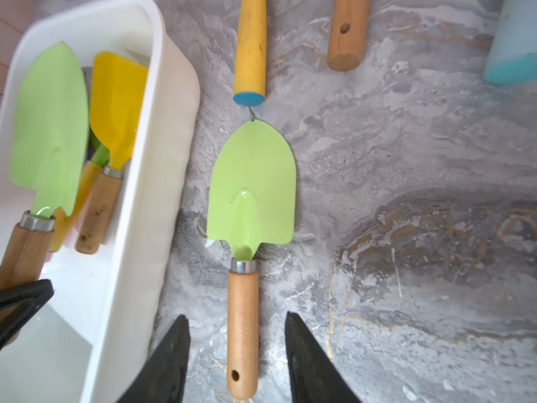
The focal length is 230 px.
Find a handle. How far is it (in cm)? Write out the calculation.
Pixel: (350, 17)
Edge pixels: (330, 32), (365, 37)
Apparent size = sqrt((365 - 330)**2 + (37 - 32)**2) = 35 px
Physical size ~ 2.2 cm
Distance = focal length * physical size / apparent size = 230 * 2.2 / 35 = 14.5 cm
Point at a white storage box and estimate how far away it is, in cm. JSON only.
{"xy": [77, 354], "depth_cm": 25.1}
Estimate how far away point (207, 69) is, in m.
0.216
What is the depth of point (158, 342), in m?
0.215
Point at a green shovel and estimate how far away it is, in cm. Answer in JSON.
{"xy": [251, 197], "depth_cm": 17.1}
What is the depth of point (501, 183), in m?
0.120
